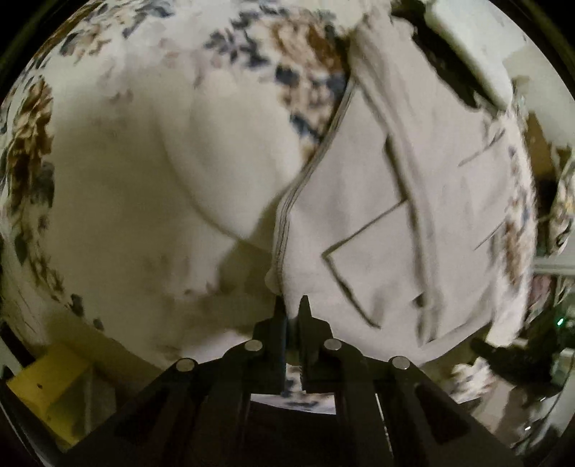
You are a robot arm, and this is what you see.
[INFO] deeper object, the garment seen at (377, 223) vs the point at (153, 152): the garment seen at (377, 223)
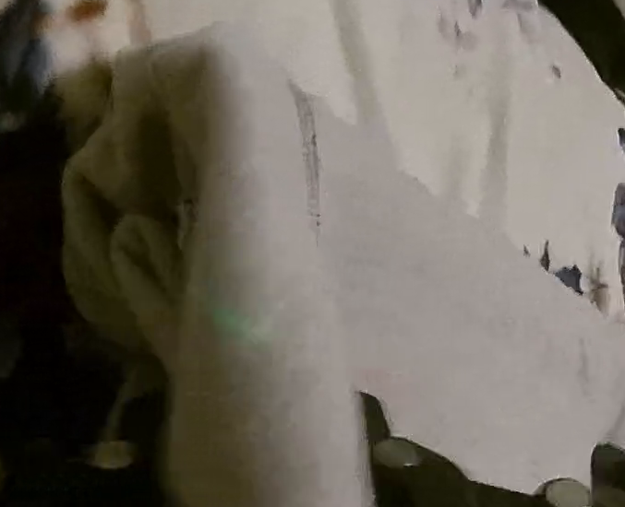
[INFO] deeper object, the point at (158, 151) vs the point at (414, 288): the point at (414, 288)
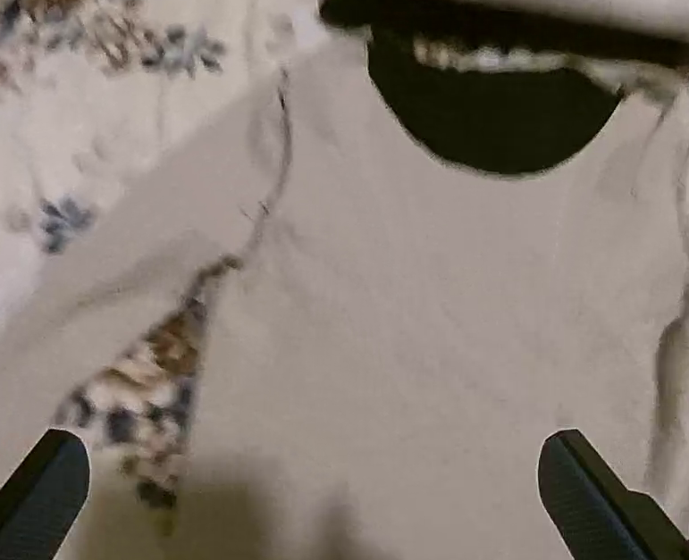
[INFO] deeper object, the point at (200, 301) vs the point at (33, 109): the point at (33, 109)
